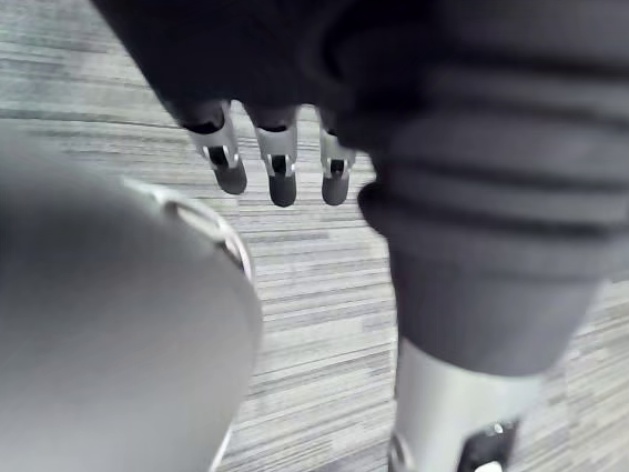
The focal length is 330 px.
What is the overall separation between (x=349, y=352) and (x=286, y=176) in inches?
22.49

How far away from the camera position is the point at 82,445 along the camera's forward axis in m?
0.099

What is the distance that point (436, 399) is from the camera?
0.203ft

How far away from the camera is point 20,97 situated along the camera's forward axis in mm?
517

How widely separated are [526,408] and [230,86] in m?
0.095

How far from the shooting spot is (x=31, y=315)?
4.33 inches

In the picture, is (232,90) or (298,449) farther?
(298,449)

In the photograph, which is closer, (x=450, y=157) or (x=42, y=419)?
(x=450, y=157)

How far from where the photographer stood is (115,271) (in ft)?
0.428

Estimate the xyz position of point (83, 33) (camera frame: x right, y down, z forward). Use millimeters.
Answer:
(-362, -317, 559)

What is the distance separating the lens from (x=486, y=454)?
0.233 ft

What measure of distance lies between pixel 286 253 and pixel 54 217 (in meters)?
0.516

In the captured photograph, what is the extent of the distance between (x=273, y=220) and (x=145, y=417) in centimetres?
53.8

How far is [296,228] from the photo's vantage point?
25.91 inches

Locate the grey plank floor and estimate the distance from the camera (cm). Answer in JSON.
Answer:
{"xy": [320, 299], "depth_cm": 66.0}

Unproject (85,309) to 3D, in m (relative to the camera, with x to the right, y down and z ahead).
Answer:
(-0.079, 0.026, 0.119)

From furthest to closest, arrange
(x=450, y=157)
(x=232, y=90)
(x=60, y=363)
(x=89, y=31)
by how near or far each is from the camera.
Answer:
(x=89, y=31), (x=60, y=363), (x=232, y=90), (x=450, y=157)

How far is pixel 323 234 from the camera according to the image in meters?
0.678
